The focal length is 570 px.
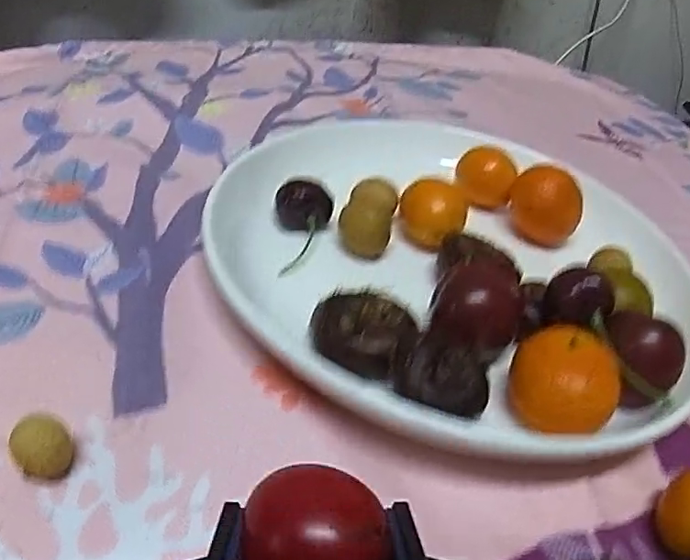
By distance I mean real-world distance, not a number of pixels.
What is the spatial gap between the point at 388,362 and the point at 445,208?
11.1 centimetres

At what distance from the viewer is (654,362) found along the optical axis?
0.652 feet

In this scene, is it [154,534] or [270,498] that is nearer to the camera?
[270,498]

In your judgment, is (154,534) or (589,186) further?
(589,186)

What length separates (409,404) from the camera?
171 mm

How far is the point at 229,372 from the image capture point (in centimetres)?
21.1

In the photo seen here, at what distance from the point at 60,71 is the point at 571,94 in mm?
526

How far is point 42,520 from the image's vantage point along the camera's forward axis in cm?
15.7

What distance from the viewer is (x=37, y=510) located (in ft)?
0.521

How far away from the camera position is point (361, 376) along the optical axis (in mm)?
202

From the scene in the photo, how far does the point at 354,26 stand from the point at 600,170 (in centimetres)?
68.0

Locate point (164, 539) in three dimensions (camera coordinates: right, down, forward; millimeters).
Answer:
(-57, 81, 159)

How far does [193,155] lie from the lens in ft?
1.169

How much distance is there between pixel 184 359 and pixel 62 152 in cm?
21.9

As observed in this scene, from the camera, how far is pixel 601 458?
204 mm

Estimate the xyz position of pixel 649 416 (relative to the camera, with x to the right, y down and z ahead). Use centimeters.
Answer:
(12.0, 4.8, 19.4)

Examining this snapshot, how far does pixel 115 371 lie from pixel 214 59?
1.218 feet

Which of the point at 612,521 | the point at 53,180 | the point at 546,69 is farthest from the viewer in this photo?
the point at 546,69

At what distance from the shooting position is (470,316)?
21.0 centimetres

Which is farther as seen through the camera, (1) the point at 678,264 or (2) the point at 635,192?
(2) the point at 635,192

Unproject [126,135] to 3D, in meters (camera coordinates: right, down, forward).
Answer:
(-0.152, -0.108, 0.373)

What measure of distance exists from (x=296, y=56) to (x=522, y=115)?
0.214 m

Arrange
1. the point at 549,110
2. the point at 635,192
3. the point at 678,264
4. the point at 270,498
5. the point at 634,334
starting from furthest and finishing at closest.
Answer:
the point at 549,110
the point at 635,192
the point at 678,264
the point at 634,334
the point at 270,498
